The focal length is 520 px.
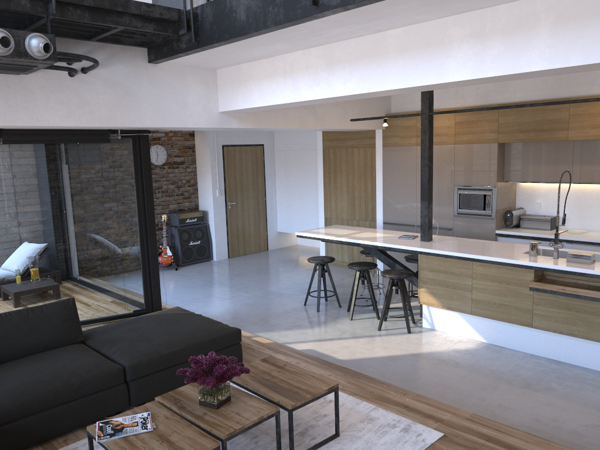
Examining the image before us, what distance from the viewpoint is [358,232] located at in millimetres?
6728

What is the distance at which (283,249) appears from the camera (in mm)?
10544

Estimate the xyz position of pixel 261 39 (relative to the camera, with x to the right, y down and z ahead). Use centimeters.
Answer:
(-31, -156, 419)

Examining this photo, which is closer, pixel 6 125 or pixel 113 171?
pixel 6 125

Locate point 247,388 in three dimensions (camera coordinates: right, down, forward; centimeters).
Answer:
(-32, 96, 320)

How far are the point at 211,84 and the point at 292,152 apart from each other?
4549mm

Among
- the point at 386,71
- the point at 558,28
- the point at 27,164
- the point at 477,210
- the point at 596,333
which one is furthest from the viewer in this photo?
the point at 477,210

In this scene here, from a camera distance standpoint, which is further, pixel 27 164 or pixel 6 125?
pixel 27 164

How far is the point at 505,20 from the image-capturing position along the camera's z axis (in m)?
3.37

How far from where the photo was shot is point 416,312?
627 cm

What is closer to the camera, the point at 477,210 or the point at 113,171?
the point at 113,171

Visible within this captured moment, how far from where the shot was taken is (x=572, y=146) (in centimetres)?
615

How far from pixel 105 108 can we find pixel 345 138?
438 cm

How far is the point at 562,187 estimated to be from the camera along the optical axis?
21.9ft

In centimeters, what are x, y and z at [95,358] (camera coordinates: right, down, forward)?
(-144, 89, 368)

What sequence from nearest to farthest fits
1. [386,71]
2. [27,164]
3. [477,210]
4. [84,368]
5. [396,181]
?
[84,368], [386,71], [27,164], [477,210], [396,181]

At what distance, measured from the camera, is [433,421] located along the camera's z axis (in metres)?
3.39

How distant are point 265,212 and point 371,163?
3027 millimetres

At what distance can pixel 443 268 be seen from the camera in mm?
5389

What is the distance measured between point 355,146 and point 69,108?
15.4ft

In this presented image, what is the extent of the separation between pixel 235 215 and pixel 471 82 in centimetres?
661

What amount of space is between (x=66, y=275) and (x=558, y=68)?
4.88 m

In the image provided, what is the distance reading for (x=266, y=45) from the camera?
14.5 ft
